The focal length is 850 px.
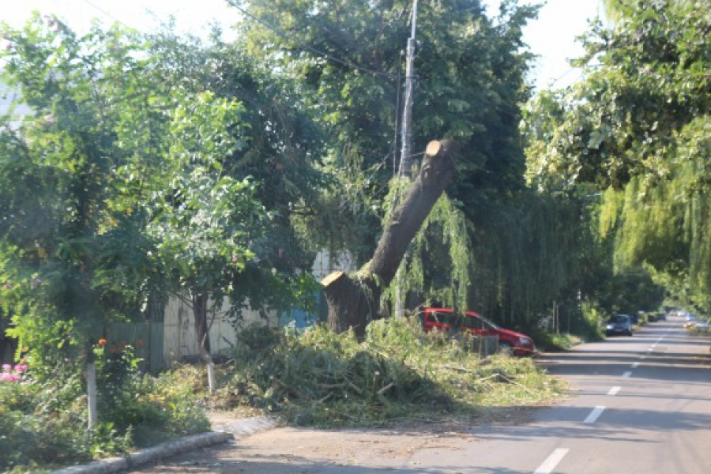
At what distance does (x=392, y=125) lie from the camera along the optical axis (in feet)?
83.6

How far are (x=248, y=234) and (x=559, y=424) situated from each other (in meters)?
5.76

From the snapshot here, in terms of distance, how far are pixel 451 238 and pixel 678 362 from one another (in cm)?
1385

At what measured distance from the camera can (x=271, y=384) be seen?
1477cm

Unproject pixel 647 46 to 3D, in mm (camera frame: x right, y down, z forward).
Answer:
(4276, -2795, 12516)

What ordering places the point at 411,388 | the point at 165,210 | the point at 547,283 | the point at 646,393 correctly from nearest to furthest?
1. the point at 165,210
2. the point at 411,388
3. the point at 646,393
4. the point at 547,283

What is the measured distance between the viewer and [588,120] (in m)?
12.5

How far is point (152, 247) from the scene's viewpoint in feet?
32.6

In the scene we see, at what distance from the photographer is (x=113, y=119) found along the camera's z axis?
10117 mm

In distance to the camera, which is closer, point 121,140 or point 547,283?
point 121,140

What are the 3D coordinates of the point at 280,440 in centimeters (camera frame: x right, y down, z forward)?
(-108, 291, 1220)

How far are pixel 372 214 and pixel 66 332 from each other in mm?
14193

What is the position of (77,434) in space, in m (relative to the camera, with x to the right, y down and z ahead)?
(-3.19, 2.26, 9.81)

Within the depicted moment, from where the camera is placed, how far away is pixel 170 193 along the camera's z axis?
11.9 m

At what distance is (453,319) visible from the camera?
1000 inches

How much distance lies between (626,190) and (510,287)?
18.4 ft

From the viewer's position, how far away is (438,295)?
995 inches

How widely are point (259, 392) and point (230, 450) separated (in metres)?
3.41

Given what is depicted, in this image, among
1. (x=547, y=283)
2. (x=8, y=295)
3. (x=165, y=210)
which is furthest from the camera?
(x=547, y=283)

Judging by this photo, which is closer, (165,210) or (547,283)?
(165,210)

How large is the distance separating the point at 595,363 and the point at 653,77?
62.2 ft

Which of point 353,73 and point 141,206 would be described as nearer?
point 141,206

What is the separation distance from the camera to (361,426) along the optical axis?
13523mm
